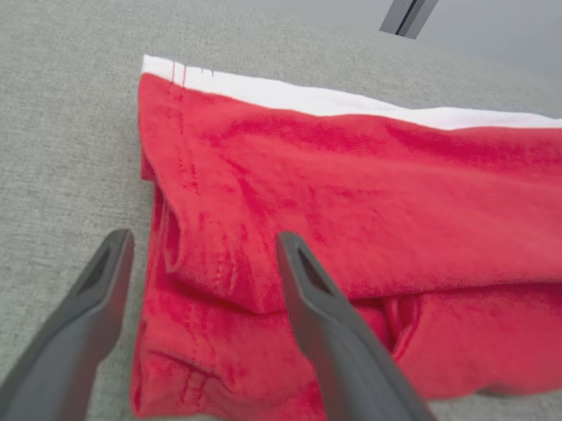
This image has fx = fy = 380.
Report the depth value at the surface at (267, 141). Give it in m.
~0.156 m

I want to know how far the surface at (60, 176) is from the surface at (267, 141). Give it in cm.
~8.2 cm

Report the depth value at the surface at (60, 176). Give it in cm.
~13.3 cm

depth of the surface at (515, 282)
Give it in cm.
~13.3 cm

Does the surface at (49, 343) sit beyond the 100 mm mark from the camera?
No

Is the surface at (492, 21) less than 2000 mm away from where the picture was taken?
Yes

